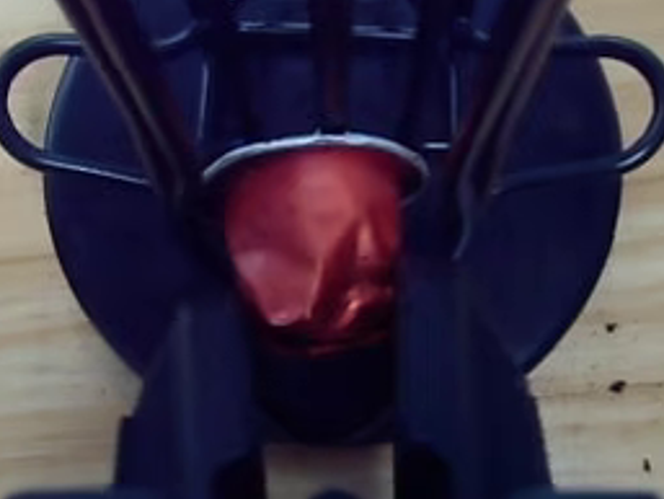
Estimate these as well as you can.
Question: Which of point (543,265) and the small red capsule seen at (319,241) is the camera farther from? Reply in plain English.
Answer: I'd go with point (543,265).

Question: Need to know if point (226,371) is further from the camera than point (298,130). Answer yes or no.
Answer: No

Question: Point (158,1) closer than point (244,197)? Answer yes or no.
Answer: No

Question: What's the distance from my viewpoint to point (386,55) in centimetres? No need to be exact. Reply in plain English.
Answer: Close to 16 cm.

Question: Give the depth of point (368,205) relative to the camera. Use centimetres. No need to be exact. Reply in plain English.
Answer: Close to 11 cm.

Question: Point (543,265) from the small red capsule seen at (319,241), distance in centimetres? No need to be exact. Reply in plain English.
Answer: Close to 5 cm.

